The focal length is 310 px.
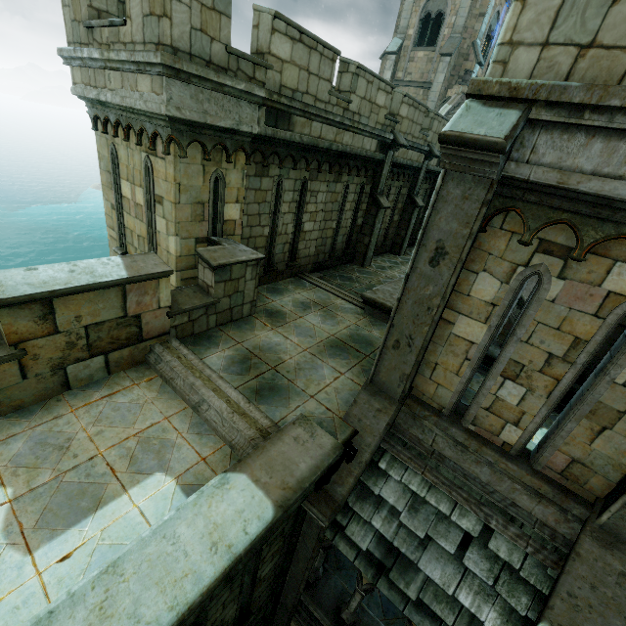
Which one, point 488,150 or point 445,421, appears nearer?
point 488,150

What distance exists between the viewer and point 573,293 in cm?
352

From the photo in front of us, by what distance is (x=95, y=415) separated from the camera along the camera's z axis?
15.4 feet

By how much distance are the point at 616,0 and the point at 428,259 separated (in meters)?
2.66

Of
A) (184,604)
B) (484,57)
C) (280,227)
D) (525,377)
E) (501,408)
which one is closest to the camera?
(184,604)

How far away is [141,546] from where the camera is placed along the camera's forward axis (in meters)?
2.93

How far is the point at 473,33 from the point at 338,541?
95.8 feet

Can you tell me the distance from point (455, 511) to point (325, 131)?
870 centimetres

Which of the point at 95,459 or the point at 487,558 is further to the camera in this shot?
the point at 487,558

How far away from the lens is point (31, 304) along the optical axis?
13.5 ft

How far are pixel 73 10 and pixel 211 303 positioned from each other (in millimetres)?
6363

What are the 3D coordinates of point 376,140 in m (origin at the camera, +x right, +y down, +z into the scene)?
(2.05, -5.61, 10.16)

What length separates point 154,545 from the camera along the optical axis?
2.95 m

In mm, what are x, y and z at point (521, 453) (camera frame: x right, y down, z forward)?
(2974, 1999, 4457)

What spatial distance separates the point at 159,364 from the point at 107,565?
3.28 meters

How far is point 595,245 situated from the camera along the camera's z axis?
10.7 ft

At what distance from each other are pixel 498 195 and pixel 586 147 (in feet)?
2.74

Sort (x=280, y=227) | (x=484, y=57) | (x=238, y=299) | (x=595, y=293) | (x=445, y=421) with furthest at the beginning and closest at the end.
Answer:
(x=484, y=57) > (x=280, y=227) > (x=238, y=299) > (x=445, y=421) > (x=595, y=293)

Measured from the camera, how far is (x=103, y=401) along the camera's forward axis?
195 inches

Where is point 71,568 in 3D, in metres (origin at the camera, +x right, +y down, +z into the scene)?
(-2.43, 2.57, 3.15)

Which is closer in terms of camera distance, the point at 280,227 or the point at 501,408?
the point at 501,408

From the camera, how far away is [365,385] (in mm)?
5316

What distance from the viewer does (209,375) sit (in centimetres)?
539
